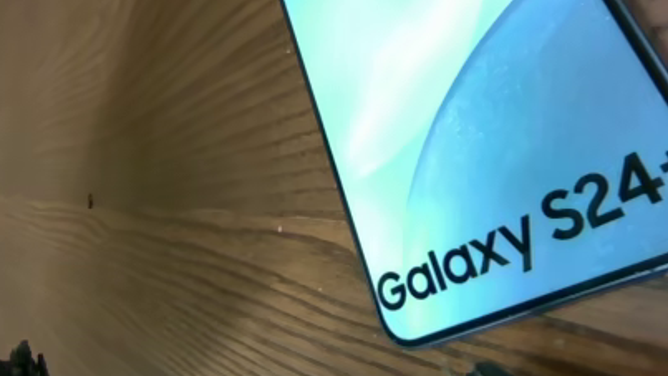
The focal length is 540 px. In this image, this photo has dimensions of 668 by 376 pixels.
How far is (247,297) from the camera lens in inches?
7.36

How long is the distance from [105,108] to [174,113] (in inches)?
3.81

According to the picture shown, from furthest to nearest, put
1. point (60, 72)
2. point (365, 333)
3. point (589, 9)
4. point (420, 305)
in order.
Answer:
point (60, 72) → point (365, 333) → point (420, 305) → point (589, 9)

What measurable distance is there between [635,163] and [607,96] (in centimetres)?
1.2

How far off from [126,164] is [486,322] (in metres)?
0.219

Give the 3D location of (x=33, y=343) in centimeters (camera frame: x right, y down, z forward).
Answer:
(-23.7, 12.3, 39.6)

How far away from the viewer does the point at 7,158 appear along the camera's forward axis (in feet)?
1.704

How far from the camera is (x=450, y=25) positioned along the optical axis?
122 millimetres

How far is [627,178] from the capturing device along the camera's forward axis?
0.311 ft

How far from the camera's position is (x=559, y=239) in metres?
0.102

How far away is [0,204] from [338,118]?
53.0cm

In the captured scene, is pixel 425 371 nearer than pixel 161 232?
Yes

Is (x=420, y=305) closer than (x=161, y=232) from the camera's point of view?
Yes

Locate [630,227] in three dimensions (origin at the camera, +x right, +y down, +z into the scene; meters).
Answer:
(0.048, 0.006, 0.094)

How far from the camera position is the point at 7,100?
53.7 cm

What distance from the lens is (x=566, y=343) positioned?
0.357 ft

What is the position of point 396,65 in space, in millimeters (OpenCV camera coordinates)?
(15, -29, 132)

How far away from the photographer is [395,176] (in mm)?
131

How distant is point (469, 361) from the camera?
0.404 ft

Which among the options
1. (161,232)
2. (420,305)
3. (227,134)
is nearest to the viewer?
(420,305)

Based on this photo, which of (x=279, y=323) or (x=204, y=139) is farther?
(x=204, y=139)

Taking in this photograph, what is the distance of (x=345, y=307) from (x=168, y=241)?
0.373 feet

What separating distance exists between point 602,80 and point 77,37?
1.177 ft
